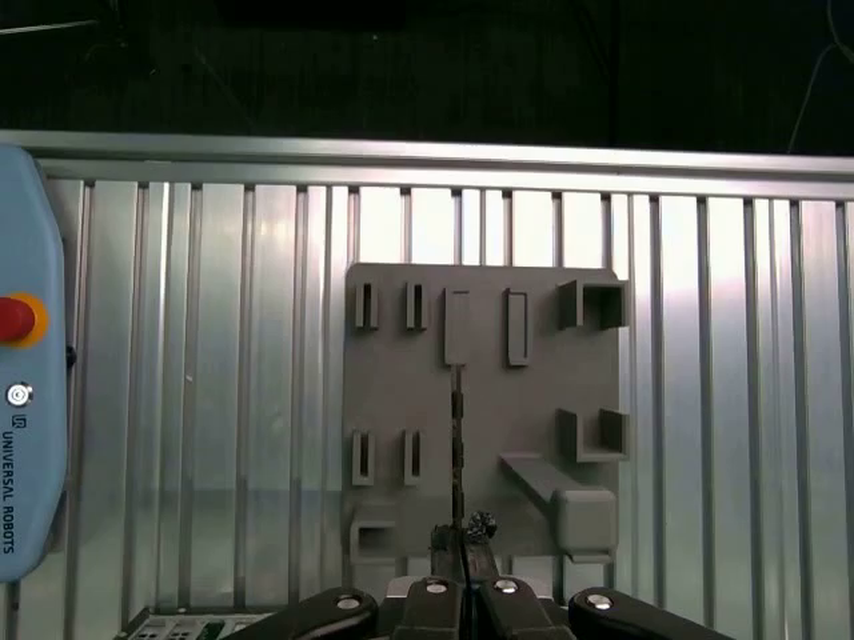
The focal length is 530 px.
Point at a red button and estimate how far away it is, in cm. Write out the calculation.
Location: (16, 314)
Endpoints: (18, 300), (18, 339)
Size in pixels = 339 - 300 = 39 px
Real size ≈ 2.5 cm
Distance = focal length · real size / size in pixels = 530 · 2.5 / 39 = 34.0 cm
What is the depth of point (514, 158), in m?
0.414
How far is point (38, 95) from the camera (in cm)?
114.7
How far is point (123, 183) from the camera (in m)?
0.394
